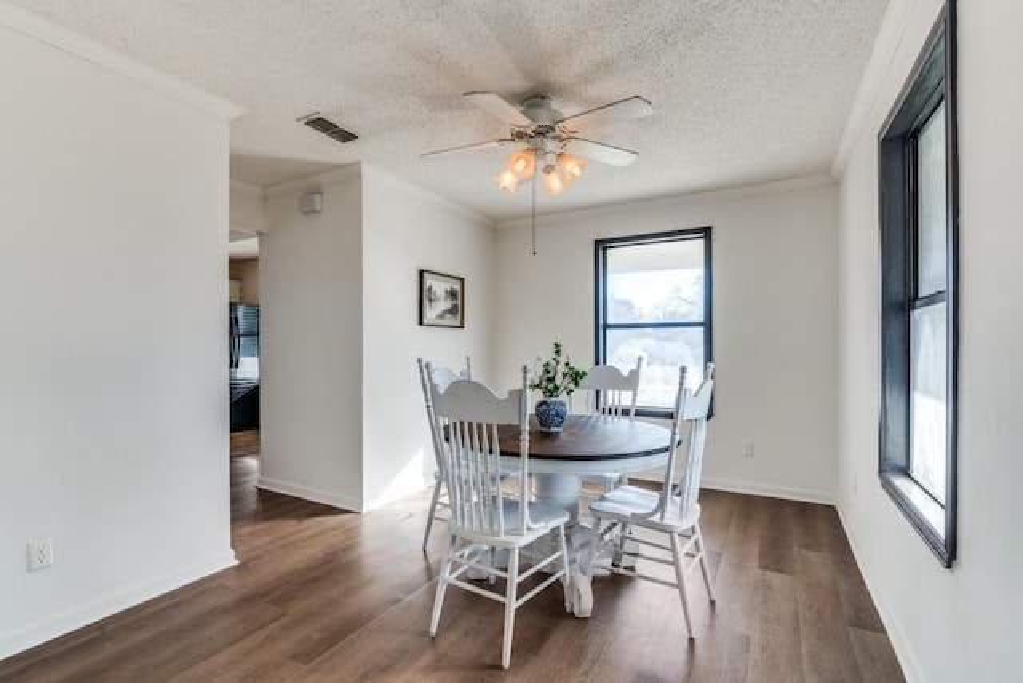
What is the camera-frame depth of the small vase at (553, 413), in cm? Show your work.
Opposite edges: (551, 398), (551, 432)
True size across the view ≈ 17.7 cm
Size in pixels = 432 - 398 = 34 px
Focal length ≈ 500 px
Distance from the camera = focal length × true size / size in pixels = 500 × 17.7 / 34 = 260.3 cm
